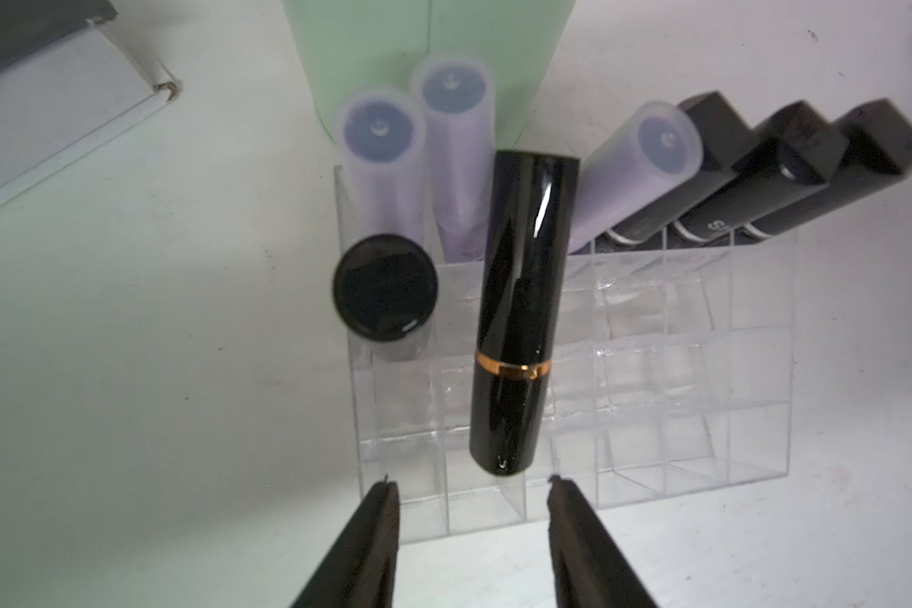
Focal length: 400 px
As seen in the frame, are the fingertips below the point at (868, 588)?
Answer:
No.
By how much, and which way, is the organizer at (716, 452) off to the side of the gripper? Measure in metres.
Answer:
Right: 0.105 metres.
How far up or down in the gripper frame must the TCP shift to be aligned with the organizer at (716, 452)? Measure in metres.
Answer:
Down: 0.056 metres.
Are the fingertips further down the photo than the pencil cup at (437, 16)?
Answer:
Yes.
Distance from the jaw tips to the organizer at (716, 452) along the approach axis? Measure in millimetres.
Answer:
Around 60 millimetres.
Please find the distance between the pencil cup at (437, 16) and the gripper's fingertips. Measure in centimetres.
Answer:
Around 10.5 centimetres.
